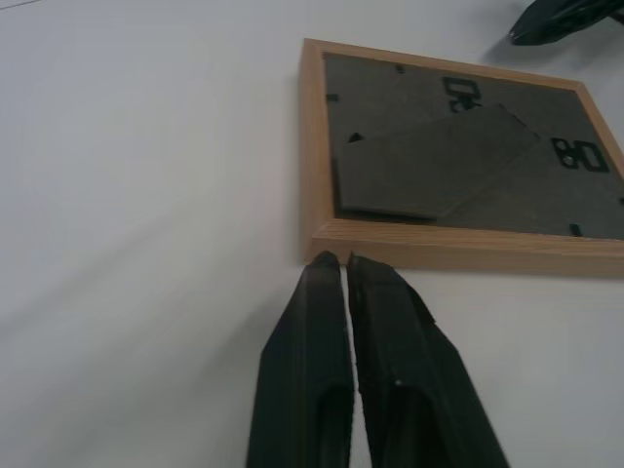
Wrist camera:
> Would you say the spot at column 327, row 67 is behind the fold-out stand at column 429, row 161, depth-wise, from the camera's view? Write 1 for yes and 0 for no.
1
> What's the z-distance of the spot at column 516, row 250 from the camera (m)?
0.146 m.
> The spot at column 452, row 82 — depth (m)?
0.195 m.
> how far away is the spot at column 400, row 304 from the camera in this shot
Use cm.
7.3 cm.
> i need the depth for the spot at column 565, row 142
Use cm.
18.7 cm.
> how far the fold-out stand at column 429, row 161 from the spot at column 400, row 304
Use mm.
98 mm.
